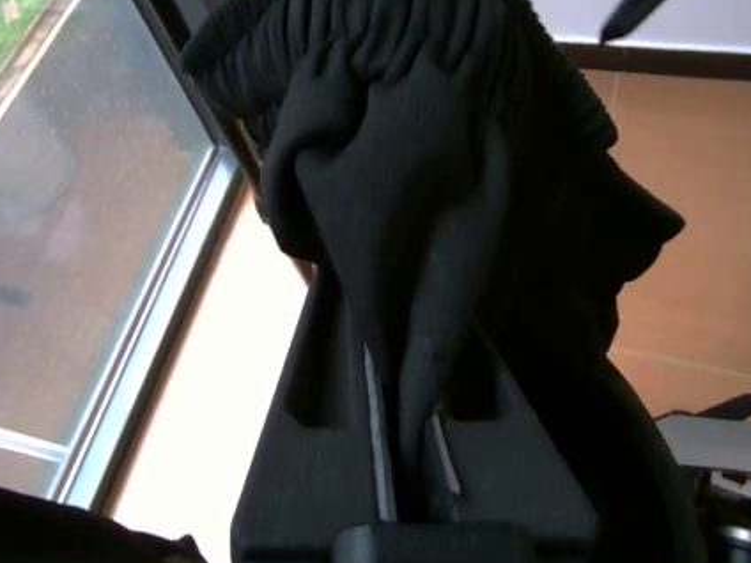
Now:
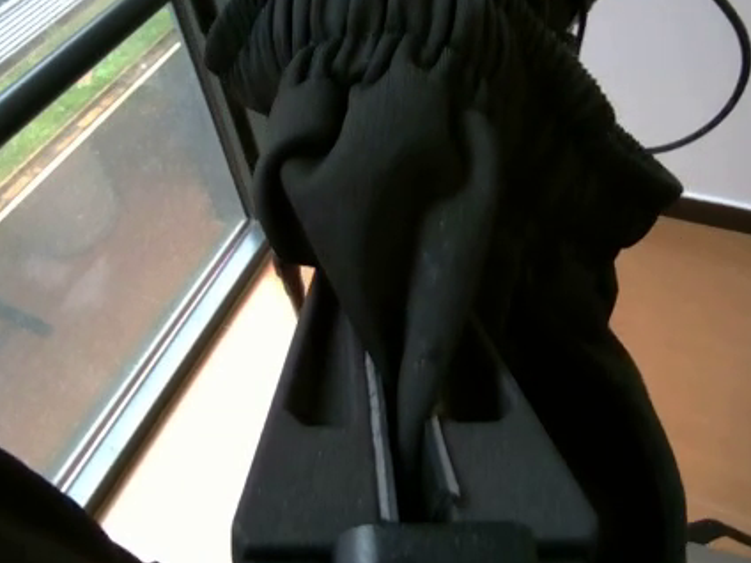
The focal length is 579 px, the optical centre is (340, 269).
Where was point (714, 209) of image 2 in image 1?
[722, 61]
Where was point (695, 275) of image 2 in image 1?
[704, 137]
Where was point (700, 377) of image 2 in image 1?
[719, 247]
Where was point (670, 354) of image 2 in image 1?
hidden
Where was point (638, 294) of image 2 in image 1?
[646, 167]
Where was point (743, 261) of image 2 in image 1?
out of view
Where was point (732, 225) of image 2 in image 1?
[741, 76]
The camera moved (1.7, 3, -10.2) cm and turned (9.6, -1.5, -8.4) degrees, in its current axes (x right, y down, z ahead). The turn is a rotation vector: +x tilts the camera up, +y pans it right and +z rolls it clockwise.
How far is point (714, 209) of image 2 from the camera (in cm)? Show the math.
In image 1: (722, 61)
Lens distortion: small
Corrected for the turn = (722, 61) rotated by (-9.6, 1.5, 8.4) degrees = (748, 219)
Shift in x = 748 - 714 = 34 px
Pixels from centre = 748 - 340 = 408 px
Depth = (focal length * move right - pixels from centre * move ahead) / shift = (579 * 1.7 - 408 * (-10.2)) / 34 = (984.3 - (-4161.6)) / 34 = 5145.9 / 34 = 151.3 cm
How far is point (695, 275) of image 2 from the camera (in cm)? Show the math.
In image 1: (704, 137)
Lens distortion: small
Corrected for the turn = (704, 137) rotated by (-9.6, 1.5, 8.4) degrees = (728, 290)
Shift in x = 728 - 695 = 33 px
Pixels from centre = 728 - 340 = 388 px
Depth = (focal length * move right - pixels from centre * move ahead) / shift = (579 * 1.7 - 388 * (-10.2)) / 33 = (984.3 - (-3957.6)) / 33 = 4941.9 / 33 = 149.8 cm
